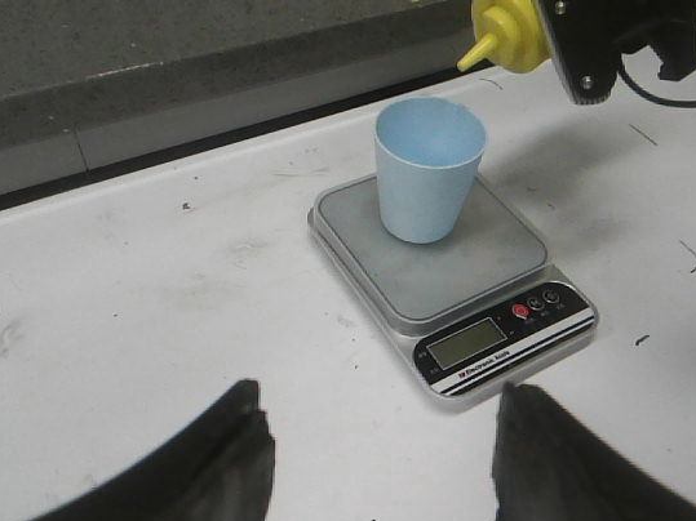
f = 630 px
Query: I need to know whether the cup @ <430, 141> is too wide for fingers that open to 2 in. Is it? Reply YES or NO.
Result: YES
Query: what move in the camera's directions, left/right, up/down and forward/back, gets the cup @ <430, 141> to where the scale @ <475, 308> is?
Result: Right 1.2 in / down 4.7 in / back 0.3 in
